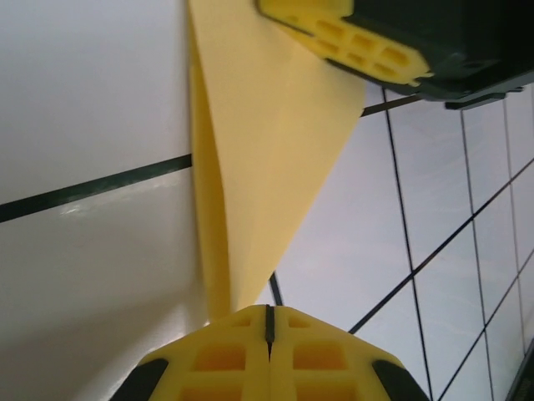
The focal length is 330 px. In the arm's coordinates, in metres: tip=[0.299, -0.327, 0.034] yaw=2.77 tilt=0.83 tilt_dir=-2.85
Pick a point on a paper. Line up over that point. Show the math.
Paper: at (275, 112)
Going straight down, the gripper lands at: (223, 303)
Gap right in the image ≈ 0.023 m
Gap up in the image ≈ 0.069 m
Image right, in the arm's axes = (cos(yaw), sin(yaw)) = (cos(2.77), sin(2.77)) = (-0.932, 0.363)
Image up, in the arm's axes = (-sin(yaw), cos(yaw)) = (-0.363, -0.932)
Move = gap right * image right + gap up * image up = 0.023 * (-0.932, 0.363) + 0.069 * (-0.363, -0.932) = (-0.046, -0.056) m
Target = tip + move = (0.299, -0.327) + (-0.046, -0.056) = (0.253, -0.383) m
Distance to move = sqrt((-0.046)^2 + (-0.056)^2) = 0.072 m
Lined up before moving (within 0.02 m)? 0.072 >= 0.02, so no
